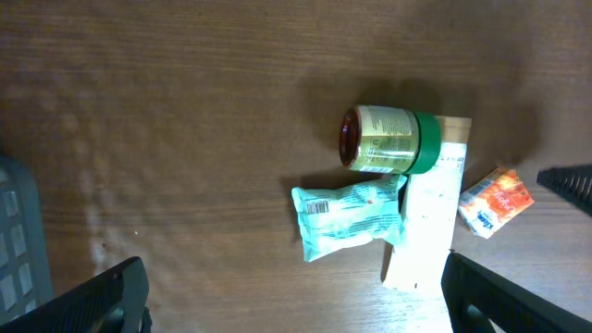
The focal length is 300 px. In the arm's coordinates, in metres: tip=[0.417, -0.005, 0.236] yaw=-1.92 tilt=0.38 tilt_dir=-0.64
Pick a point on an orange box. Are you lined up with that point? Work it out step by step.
Orange box: at (497, 201)
Spot straight below the gripper: (271, 176)
Error right in the picture ≈ 0.259 m
Error up in the picture ≈ -0.028 m
Picture right, in the arm's axes = (cos(yaw), sin(yaw)) = (cos(-1.92), sin(-1.92)) = (-0.342, -0.940)
Picture up, in the arm's axes = (-sin(yaw), cos(yaw)) = (0.940, -0.342)
Move = error right × picture right + error up × picture up = 0.259 × (-0.342, -0.940) + (-0.028) × (0.940, -0.342) = (-0.115, -0.234) m
New position = tip + move = (0.417, -0.005) + (-0.115, -0.234) = (0.302, -0.239) m
Distance to move = √((-0.115)² + (-0.234)²) = 0.261 m
Lined up (within 0.02 m)? 0.261 ≥ 0.02, so no
